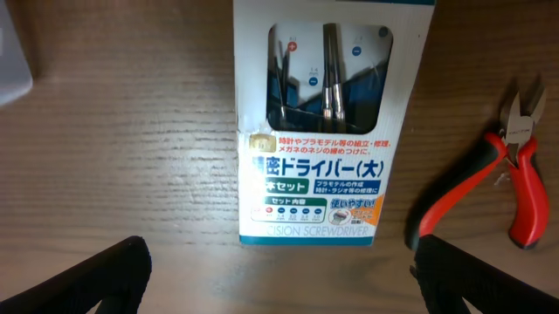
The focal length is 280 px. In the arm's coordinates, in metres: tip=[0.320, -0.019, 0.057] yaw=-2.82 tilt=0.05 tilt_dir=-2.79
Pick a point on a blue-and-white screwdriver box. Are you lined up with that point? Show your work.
Blue-and-white screwdriver box: at (325, 157)
Spot straight below the gripper: (272, 185)
Offset right in the picture ≈ 0.025 m
Offset up in the picture ≈ 0.015 m
Picture right, in the arm's axes = (cos(yaw), sin(yaw)) = (cos(-2.82), sin(-2.82)) = (-0.949, -0.316)
Picture up, in the arm's axes = (-sin(yaw), cos(yaw)) = (0.316, -0.949)
Move = offset right * picture right + offset up * picture up = 0.025 * (-0.949, -0.316) + 0.015 * (0.316, -0.949) = (-0.019, -0.022) m
New position = tip + move = (0.320, -0.019) + (-0.019, -0.022) = (0.301, -0.041) m
Distance to move = sqrt((-0.019)^2 + (-0.022)^2) = 0.029 m
Lined up (within 0.02 m)? 0.029 >= 0.02, so no
